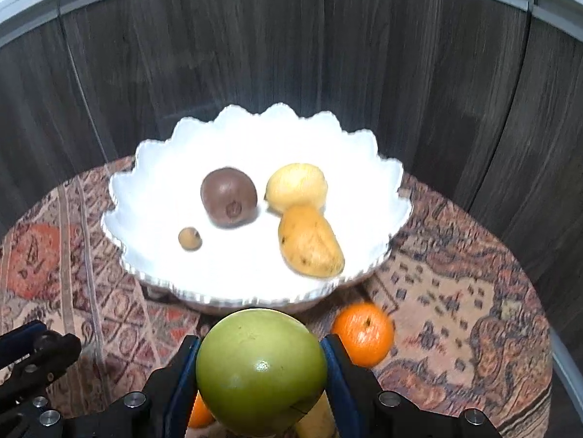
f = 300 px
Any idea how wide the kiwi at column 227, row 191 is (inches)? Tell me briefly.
Roughly 2.0 in.
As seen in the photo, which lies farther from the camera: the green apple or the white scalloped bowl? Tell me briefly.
The white scalloped bowl is more distant.
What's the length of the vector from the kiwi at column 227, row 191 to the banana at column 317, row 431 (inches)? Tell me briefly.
Estimated: 8.4 in.
